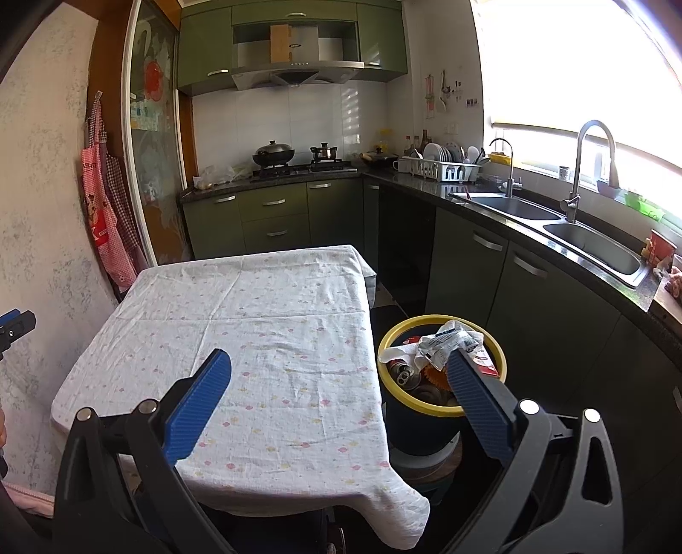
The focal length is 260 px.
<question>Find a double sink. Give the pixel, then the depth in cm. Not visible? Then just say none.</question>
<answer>(553,226), 64.4 centimetres</answer>
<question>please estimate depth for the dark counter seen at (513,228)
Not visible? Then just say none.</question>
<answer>60.2 centimetres</answer>
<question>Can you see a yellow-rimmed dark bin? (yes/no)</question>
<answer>Yes</answer>
